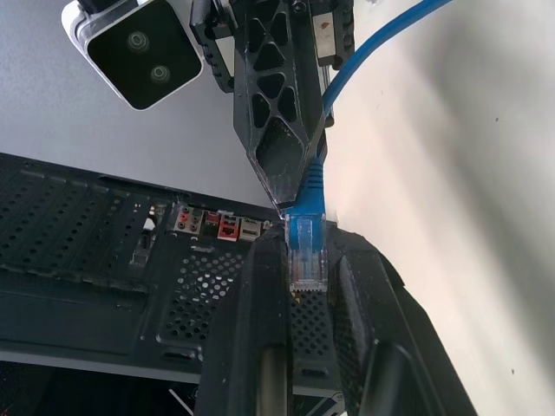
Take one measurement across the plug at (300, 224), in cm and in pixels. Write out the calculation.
True span ~ 1.1 cm
Opposite edges: (285, 225), (324, 223)
Apparent span = sqrt((324 - 285)**2 + (225 - 223)**2) = 39 px
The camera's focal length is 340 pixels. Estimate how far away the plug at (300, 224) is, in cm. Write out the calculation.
Distance from the camera = focal length * true span / apparent span = 340 * 1.1 / 39 = 9.6 cm
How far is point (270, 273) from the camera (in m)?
0.07
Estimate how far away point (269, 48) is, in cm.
9.7
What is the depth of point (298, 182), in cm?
8.9
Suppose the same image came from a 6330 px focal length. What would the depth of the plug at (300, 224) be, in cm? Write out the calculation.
Distance from the camera = focal length * true span / apparent span = 6330 * 1.1 / 39 = 178.5 cm
